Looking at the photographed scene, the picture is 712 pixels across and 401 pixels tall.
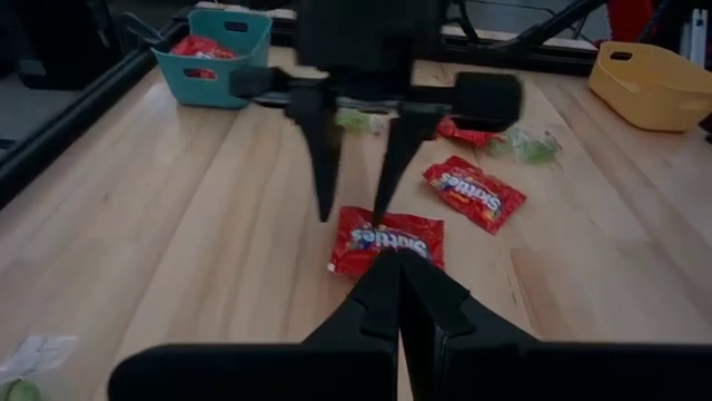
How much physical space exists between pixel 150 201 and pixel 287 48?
0.345 meters

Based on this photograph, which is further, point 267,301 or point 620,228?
point 620,228

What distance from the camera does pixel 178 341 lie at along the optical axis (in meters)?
0.206

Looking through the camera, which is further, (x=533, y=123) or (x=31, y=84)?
(x=31, y=84)

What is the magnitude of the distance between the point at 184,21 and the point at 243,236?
429 mm

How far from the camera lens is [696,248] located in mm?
302

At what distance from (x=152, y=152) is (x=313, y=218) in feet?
0.560

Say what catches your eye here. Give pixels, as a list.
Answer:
- teal plastic bin (214, 56)

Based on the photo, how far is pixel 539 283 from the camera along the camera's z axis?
26.0 cm

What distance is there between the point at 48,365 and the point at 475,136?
369 mm

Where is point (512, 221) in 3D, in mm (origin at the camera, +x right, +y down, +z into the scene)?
(131, 15, 307)

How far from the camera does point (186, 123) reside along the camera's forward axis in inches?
14.53

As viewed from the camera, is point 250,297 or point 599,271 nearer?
point 250,297

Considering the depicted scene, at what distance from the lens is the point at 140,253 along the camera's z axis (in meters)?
0.248

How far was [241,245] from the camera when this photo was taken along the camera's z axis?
0.857ft

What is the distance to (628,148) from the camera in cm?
41.4

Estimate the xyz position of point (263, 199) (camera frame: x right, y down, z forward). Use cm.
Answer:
(-7.9, -0.3, 29.7)

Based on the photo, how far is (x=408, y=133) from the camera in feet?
0.721
